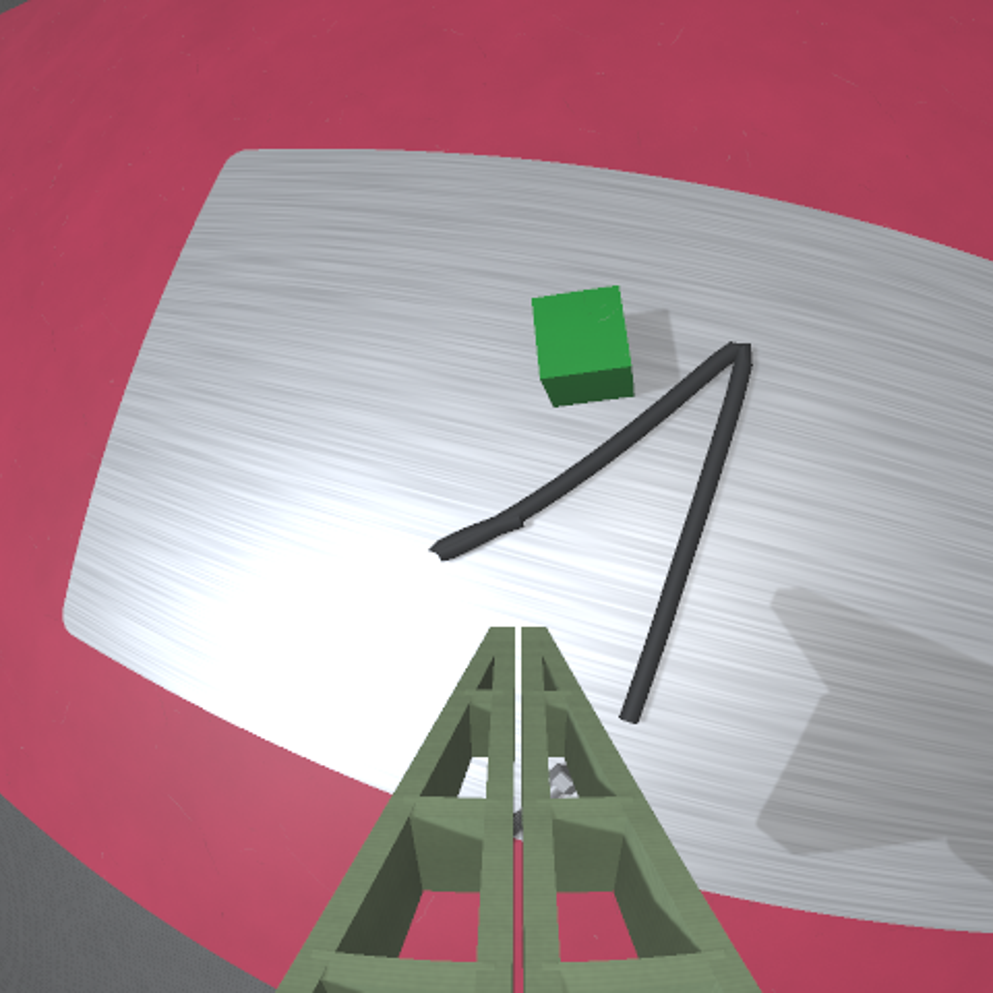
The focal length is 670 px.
On the wrist cam picture, the cube located at (x=582, y=346) is away from where the fingers aim, vertically, by 27 mm up.
The remaining forward travel before the fingers are even with the spot at (x=48, y=485) is 165 mm.
Horizontally, the cube located at (x=582, y=346) is offset from the gripper to the right.
In camera coordinates, the cube located at (x=582, y=346) has a depth of 202 mm.
